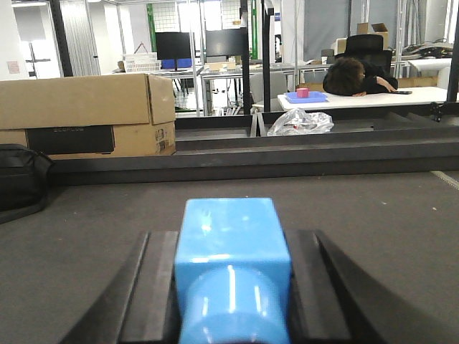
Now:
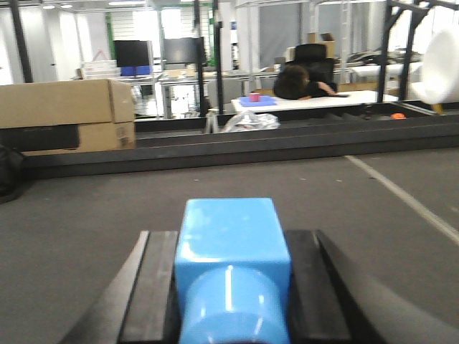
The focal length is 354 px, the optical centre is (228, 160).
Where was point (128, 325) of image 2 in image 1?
on the gripper
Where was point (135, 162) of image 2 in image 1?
[175, 170]
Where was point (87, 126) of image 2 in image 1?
[123, 127]
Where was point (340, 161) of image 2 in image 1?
[425, 178]
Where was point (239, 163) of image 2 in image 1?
[296, 175]
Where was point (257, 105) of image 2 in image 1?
[307, 102]
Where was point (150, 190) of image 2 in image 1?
hidden
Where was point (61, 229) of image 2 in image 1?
[87, 257]
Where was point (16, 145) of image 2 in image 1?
[44, 147]
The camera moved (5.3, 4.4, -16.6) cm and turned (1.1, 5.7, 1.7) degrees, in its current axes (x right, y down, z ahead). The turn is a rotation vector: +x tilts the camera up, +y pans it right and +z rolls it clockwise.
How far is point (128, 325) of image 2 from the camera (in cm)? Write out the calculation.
In image 1: it moves with the camera, so can't triangulate
Depth ~ 7.6 cm
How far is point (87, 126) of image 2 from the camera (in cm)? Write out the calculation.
In image 1: (123, 127)
Lens distortion: small
With the camera's turn undone = (123, 127) rotated by (-1.1, -5.7, -1.7) degrees = (83, 137)
Disparity in y = 137 - 126 = 11 px
Pixels from centre = 137 - 160 = -23 px
Depth = (focal length * move down - pixels from centre * move ahead) / disparity = (354 * 4.4 - (-23) * (-16.6)) / 11 = (1557.6 - 381.8) / 11 = 1175.8 / 11 = 106.9 cm
